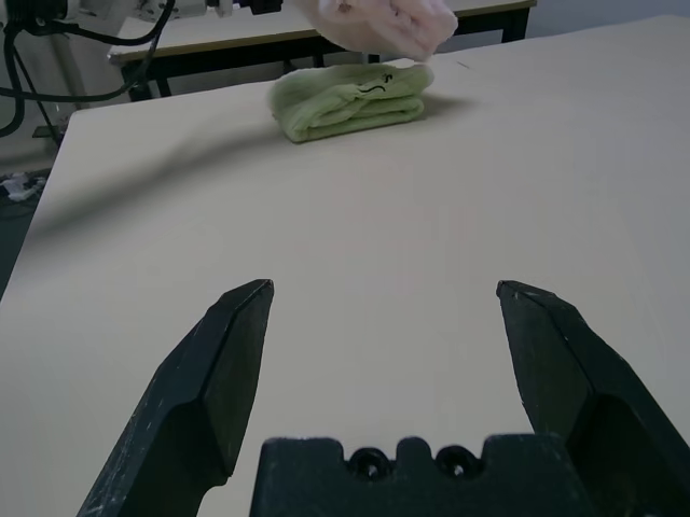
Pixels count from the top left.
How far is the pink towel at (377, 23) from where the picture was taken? 0.434 m.
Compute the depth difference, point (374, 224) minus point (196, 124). -0.206 m.
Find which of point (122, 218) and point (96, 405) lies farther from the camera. Point (122, 218).
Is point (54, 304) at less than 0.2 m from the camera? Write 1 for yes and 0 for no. 0
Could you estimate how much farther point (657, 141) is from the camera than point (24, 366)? 0.206 m.
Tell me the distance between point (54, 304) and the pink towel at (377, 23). 0.388 m.
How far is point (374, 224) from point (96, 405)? 0.207 m.
